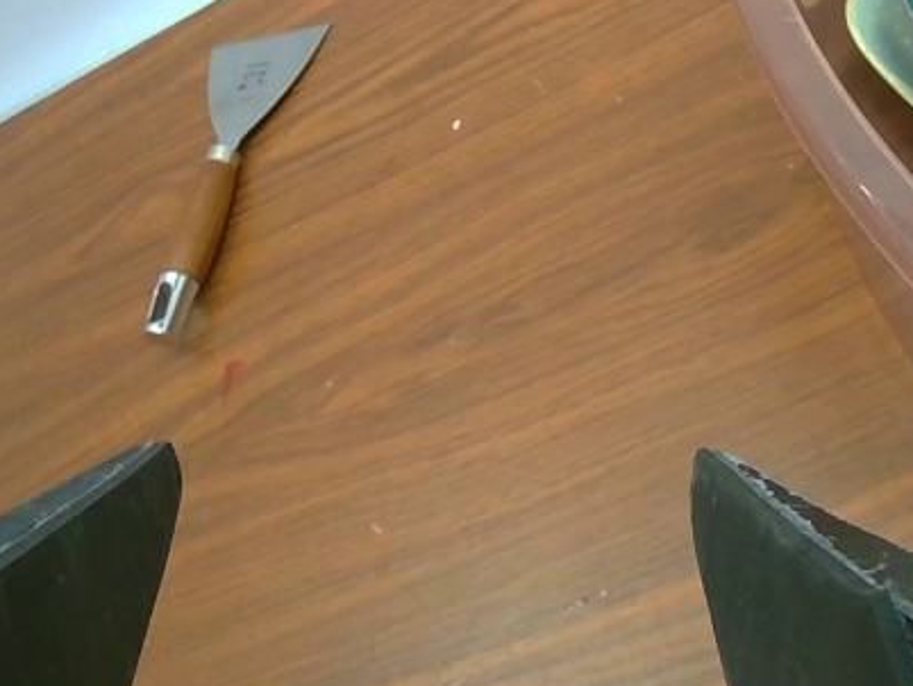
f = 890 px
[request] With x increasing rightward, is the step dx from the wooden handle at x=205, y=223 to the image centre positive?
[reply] Yes.
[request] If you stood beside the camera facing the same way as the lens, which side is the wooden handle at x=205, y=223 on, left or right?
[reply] Left.
